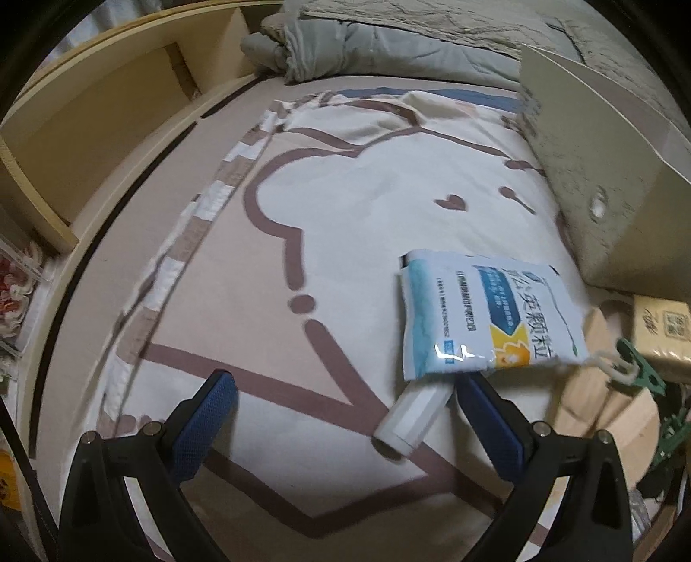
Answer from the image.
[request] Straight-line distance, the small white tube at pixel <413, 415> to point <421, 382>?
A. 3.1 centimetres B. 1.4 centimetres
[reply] B. 1.4 centimetres
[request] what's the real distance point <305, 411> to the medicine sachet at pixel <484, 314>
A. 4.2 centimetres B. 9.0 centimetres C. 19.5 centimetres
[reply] B. 9.0 centimetres
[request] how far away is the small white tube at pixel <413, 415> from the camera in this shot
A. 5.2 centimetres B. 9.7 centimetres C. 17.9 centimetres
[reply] B. 9.7 centimetres
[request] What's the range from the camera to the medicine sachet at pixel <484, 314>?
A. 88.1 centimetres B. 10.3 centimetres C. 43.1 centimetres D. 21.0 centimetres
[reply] B. 10.3 centimetres
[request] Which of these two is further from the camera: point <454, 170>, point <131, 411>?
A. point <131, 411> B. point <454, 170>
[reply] B. point <454, 170>
